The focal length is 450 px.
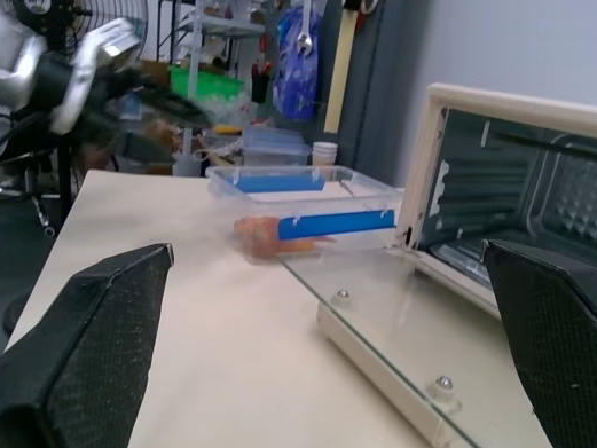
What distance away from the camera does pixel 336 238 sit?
0.489 m

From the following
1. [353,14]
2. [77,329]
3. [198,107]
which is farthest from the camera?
[353,14]

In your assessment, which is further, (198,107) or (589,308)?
(198,107)

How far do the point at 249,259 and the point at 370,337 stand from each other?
199 mm

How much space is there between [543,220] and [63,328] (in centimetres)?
55.5

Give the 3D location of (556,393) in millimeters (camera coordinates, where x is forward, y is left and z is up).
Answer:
(74, -43, -29)

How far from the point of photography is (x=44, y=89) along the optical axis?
0.362 meters

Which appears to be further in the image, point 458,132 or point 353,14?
point 353,14

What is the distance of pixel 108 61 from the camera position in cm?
39.1

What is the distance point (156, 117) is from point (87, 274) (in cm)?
37.9

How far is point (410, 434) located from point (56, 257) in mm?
327

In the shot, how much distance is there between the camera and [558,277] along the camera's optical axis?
0.075m

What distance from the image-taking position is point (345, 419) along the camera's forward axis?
0.897 feet

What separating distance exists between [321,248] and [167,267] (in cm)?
37.4

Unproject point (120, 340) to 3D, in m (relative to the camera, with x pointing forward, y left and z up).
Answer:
(0.077, 0.030, -0.020)

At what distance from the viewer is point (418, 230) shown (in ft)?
1.472

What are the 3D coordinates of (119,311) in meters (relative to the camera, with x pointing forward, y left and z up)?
(0.078, 0.030, -0.015)

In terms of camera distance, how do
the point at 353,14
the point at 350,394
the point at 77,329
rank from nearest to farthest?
the point at 77,329 < the point at 350,394 < the point at 353,14

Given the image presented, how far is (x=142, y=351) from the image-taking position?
8.6 centimetres

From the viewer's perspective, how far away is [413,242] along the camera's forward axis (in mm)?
448

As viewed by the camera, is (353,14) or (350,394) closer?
(350,394)

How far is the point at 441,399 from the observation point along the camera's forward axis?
0.834ft

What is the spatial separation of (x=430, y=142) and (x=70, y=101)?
31.7cm
